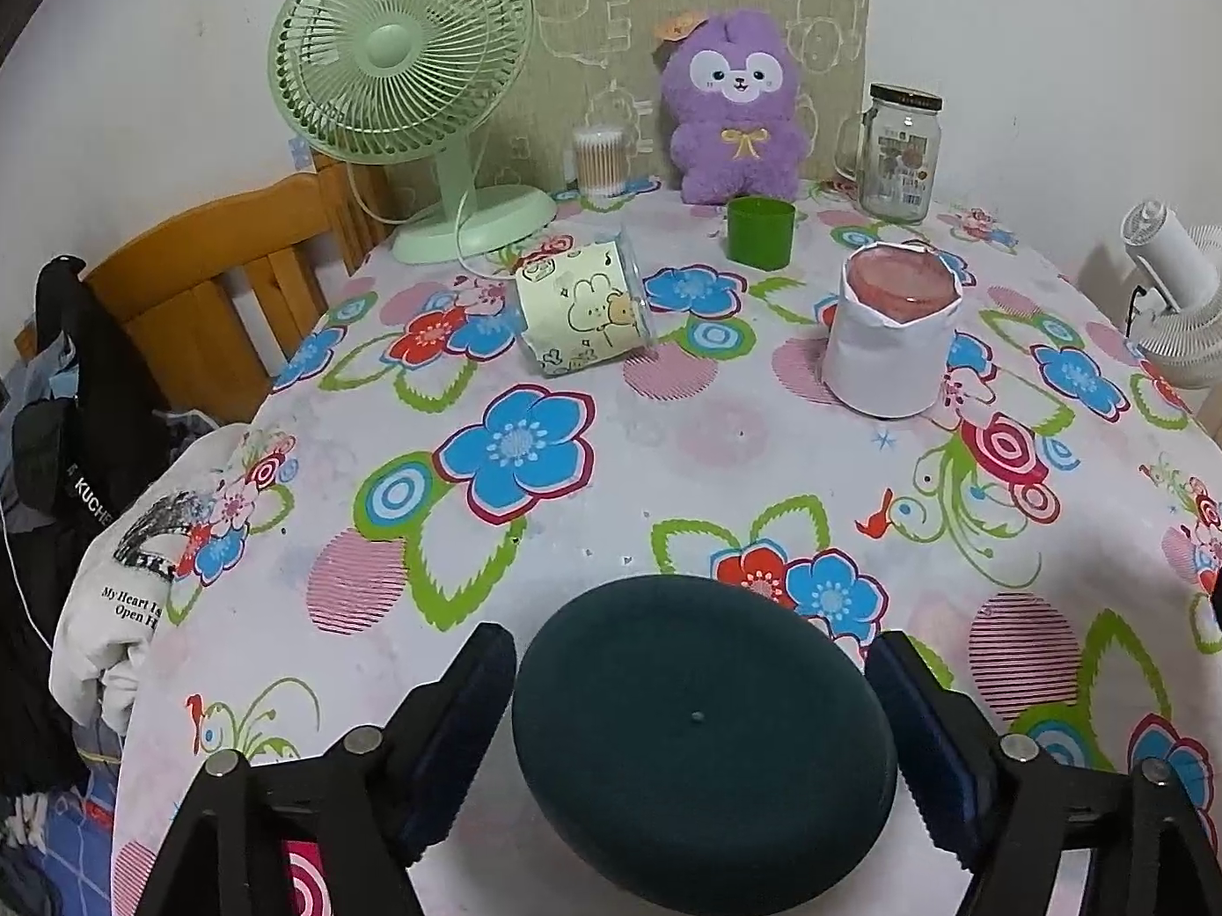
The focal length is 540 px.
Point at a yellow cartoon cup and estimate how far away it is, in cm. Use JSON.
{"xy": [581, 299], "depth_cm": 26.3}
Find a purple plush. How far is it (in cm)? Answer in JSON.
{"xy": [732, 80], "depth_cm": 41.0}
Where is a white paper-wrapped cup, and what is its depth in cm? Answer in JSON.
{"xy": [883, 366], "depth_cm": 24.5}
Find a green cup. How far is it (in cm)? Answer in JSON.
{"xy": [761, 223], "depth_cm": 35.8}
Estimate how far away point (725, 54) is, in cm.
40.3
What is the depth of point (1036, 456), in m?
0.25
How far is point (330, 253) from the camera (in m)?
0.53
